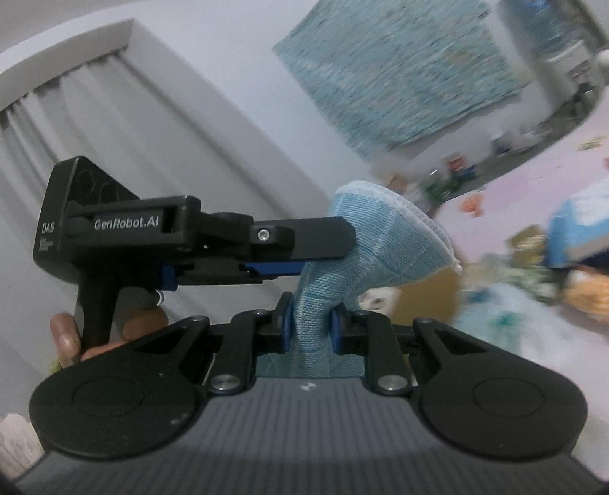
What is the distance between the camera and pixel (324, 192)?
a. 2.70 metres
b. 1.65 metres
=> b. 1.65 metres
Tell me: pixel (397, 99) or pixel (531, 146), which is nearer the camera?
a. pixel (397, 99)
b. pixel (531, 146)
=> b. pixel (531, 146)
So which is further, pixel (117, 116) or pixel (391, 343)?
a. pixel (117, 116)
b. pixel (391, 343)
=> a. pixel (117, 116)
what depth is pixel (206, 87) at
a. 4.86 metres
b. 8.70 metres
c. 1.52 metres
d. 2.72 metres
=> c. 1.52 metres
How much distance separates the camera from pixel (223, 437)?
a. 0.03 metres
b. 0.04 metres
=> b. 0.04 metres
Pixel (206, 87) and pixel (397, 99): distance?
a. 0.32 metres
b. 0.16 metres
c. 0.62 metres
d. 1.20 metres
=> d. 1.20 metres
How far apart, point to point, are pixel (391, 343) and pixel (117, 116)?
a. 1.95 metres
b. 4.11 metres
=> a. 1.95 metres
